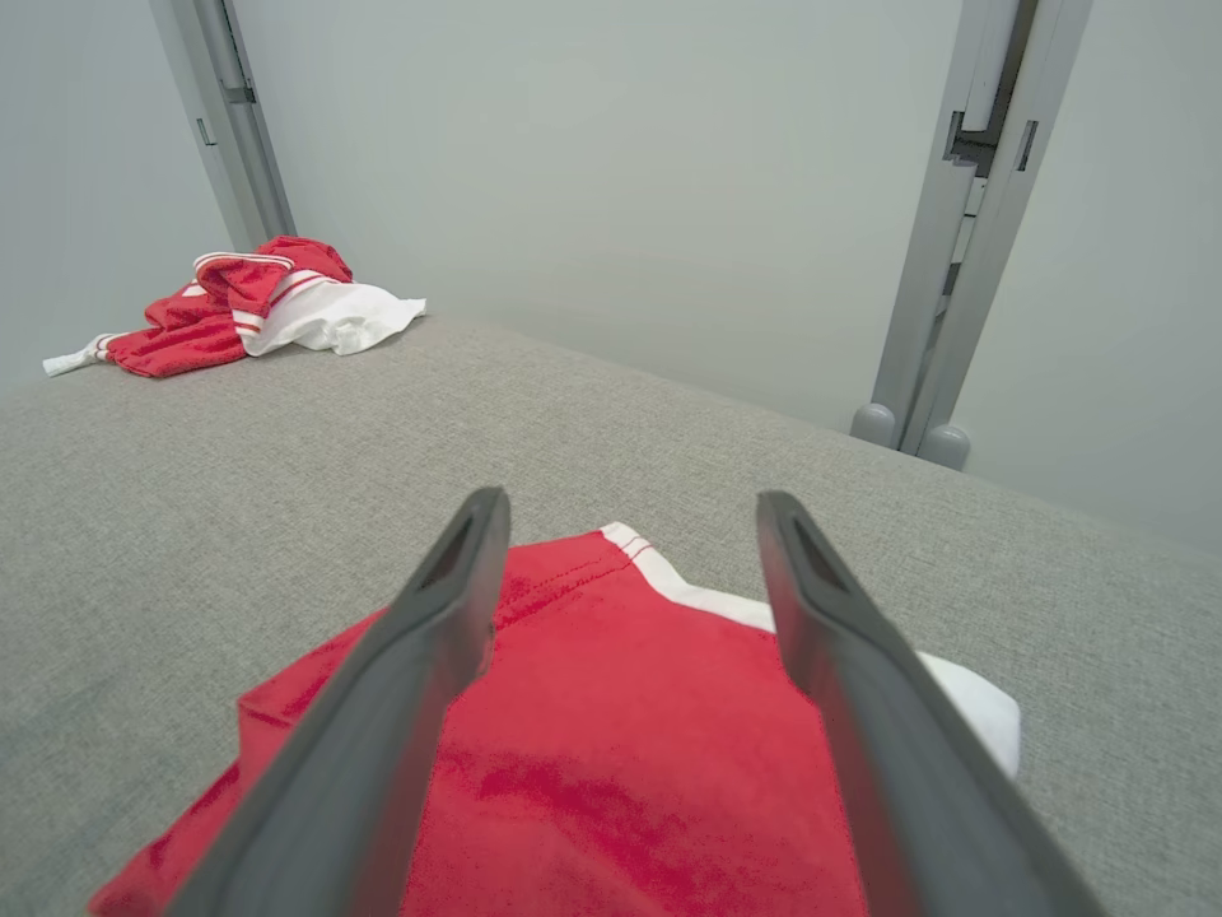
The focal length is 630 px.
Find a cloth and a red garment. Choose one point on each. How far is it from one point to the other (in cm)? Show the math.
Cloth: pixel (273, 297), depth ≈ 44.0 cm
Red garment: pixel (217, 310), depth ≈ 45.4 cm
Offset in the image plane ≈ 5.0 cm
Depth offset = 45.4 - 44.0 = 1.4 cm
Total distance = √(offset in the image plane² + depth offset²) = √(5.0² + 1.4²) = 5.2 cm
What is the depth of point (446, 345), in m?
0.467
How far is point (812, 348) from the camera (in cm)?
63.6
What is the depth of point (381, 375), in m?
0.420
